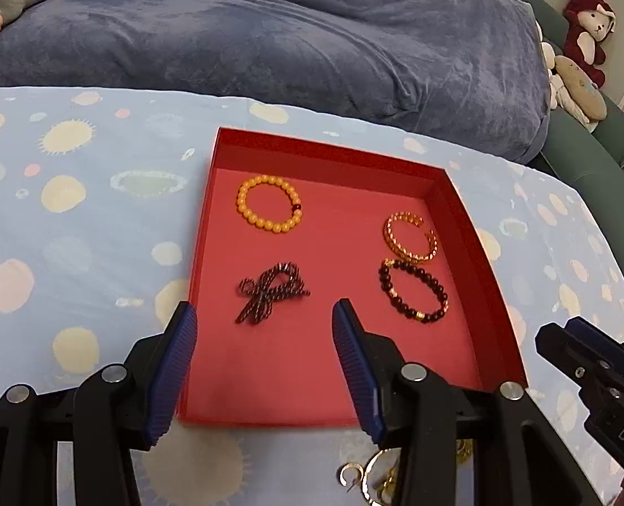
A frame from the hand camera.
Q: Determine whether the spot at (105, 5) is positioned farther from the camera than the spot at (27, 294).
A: yes
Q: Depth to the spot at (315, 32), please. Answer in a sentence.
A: It's about 77.4 cm away.
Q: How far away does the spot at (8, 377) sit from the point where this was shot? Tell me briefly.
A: About 15.0 cm from the camera.
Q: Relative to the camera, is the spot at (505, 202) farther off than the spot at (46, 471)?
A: yes
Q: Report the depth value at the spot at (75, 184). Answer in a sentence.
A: It's roughly 25.8 cm from the lens.
